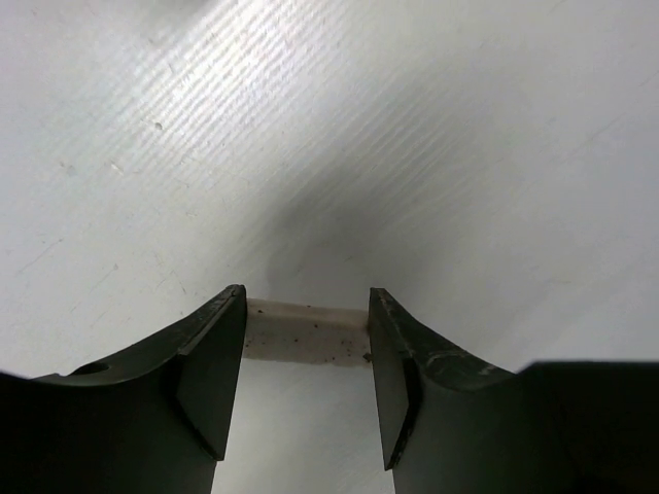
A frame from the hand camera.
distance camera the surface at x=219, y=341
Somewhere near 10.8 centimetres.

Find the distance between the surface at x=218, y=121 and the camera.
Approximately 16.1 centimetres.

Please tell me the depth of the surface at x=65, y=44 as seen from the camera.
That's 14.9 centimetres.

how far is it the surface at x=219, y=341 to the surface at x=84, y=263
10.4 centimetres

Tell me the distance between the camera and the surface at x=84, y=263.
17.6 centimetres, roughly.

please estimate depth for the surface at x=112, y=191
I'd say 16.7 centimetres.

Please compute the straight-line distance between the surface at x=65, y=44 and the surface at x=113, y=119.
I'd say 3.0 centimetres.

